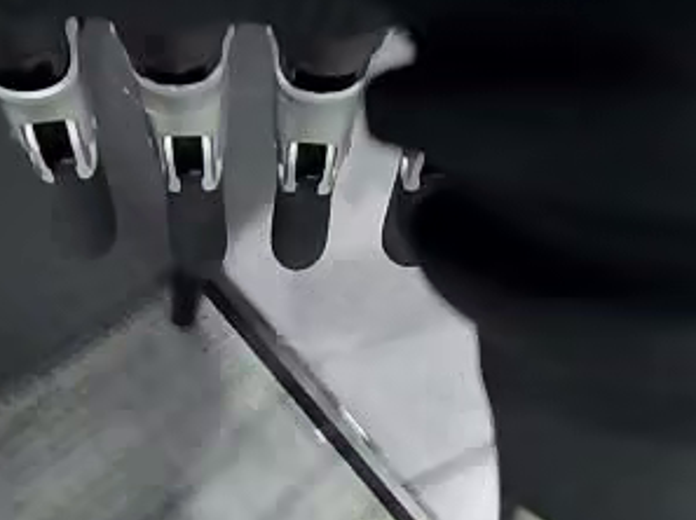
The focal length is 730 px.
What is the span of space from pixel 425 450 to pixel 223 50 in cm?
49.6

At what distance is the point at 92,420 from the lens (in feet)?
2.08

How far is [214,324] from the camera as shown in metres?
0.71

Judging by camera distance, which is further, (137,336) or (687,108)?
(137,336)

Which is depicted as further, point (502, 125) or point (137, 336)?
point (137, 336)

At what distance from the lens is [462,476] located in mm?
570

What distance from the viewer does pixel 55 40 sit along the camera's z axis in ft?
0.39

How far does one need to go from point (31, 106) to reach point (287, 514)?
1.833 feet

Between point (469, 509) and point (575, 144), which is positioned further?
point (469, 509)

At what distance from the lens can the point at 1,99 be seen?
12.8cm

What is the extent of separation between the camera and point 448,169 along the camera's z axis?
6.9cm

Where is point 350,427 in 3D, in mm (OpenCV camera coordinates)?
(2, 157, 674)

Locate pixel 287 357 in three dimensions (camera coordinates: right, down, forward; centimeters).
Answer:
(-5.9, 9.2, 69.1)

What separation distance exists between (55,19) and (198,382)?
23.88 inches

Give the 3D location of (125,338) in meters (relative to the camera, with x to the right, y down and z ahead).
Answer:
(-0.211, 0.073, 0.676)

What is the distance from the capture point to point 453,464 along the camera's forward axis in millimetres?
570

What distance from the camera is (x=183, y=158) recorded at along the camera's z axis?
157mm

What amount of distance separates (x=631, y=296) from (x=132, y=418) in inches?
25.17

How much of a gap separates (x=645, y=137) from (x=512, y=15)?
0.01 m

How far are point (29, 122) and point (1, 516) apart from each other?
552mm

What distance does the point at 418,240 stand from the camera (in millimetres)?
74
